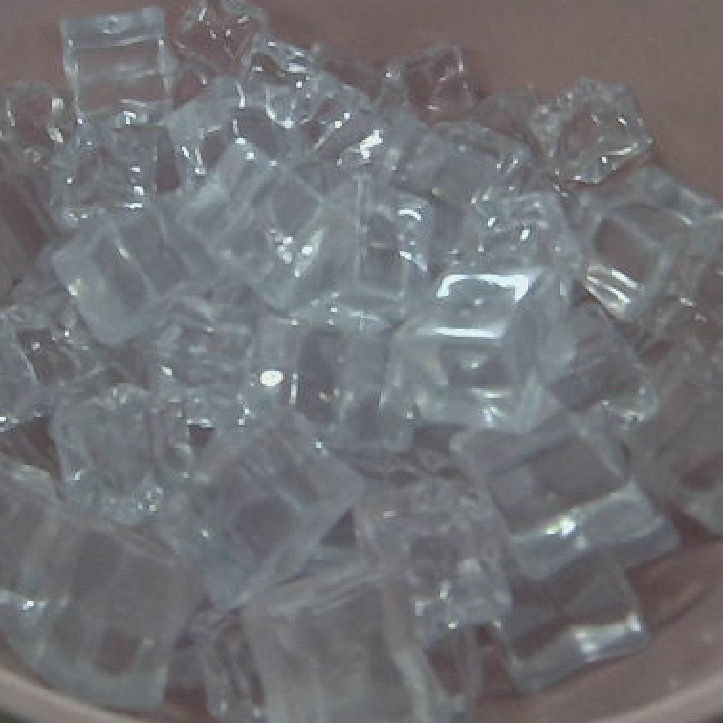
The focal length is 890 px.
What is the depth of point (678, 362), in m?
0.167
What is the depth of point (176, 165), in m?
0.206
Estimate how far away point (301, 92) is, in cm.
21.1
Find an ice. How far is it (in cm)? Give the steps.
Location: (264, 492)
Edge pixels: (193, 563), (318, 442)
Span in the image = √((318 − 193)² + (563 − 442)²) = 174 px
Actual span ≈ 2.9 cm
Distance from the camera = focal length × actual span / span in the image = 890 × 2.9 / 174 = 14.8 cm
